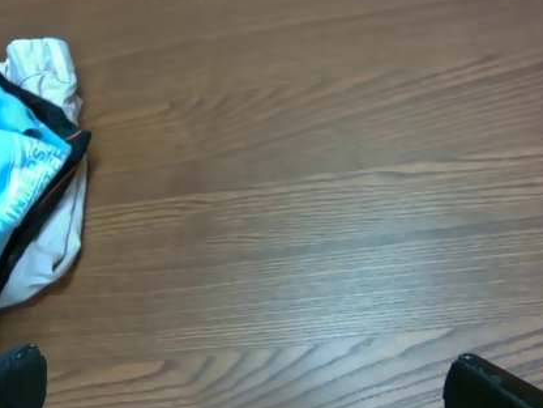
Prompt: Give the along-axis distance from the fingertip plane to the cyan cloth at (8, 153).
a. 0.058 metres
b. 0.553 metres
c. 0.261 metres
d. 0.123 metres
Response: c.

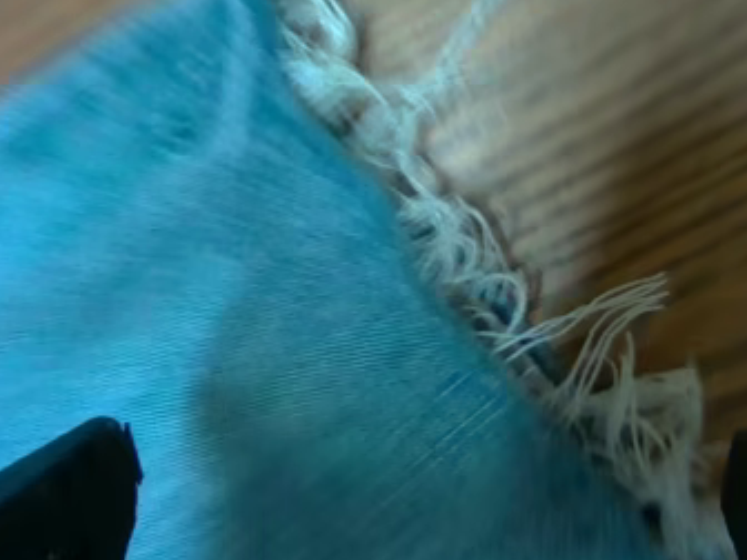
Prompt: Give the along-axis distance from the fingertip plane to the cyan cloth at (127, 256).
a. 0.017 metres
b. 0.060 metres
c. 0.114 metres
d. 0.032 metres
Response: d.

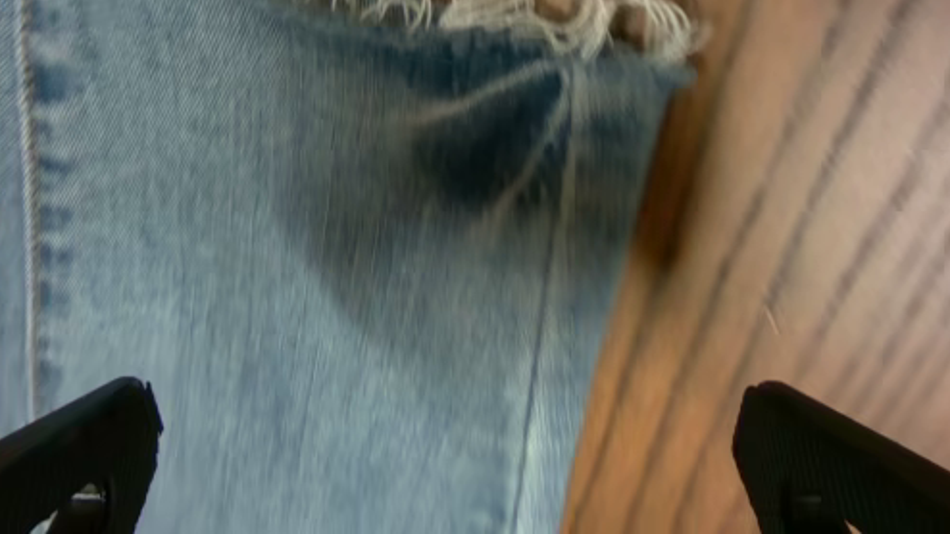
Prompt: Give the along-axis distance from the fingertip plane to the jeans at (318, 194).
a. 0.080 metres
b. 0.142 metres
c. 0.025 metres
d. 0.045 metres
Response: d.

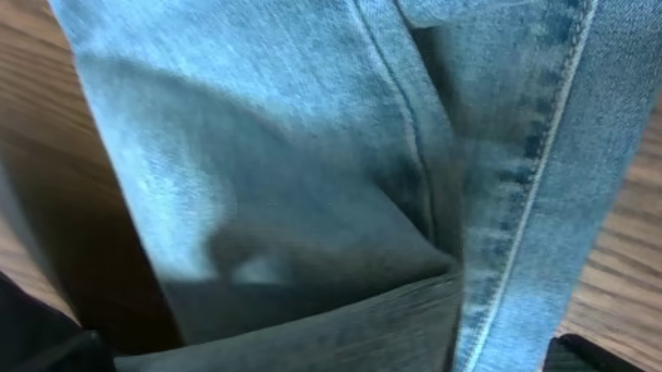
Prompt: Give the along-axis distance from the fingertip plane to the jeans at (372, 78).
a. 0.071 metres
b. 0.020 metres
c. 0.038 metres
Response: a.

